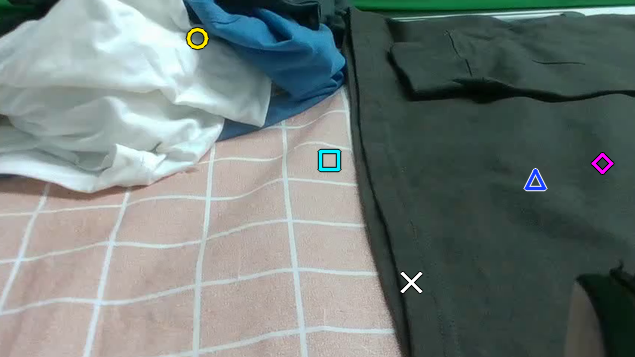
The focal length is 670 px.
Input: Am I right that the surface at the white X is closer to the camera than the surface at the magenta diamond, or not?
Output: Yes
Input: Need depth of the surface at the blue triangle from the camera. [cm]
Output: About 40.6cm
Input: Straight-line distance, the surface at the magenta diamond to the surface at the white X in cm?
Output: About 16.2cm
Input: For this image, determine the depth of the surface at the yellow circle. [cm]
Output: About 44.7cm
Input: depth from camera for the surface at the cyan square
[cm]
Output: About 43.3cm
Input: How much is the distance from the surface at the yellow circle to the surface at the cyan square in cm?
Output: About 11.9cm
